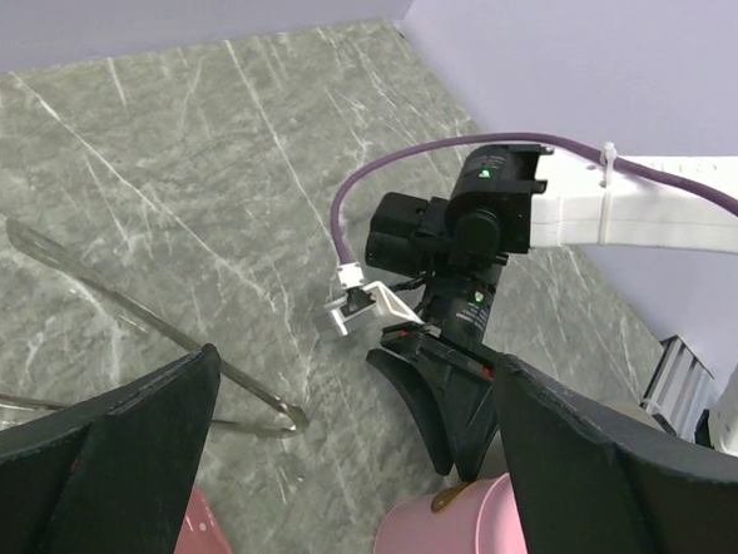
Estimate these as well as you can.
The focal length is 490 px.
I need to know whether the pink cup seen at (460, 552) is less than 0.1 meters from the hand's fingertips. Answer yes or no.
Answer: No
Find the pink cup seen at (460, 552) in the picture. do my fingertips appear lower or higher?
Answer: Higher
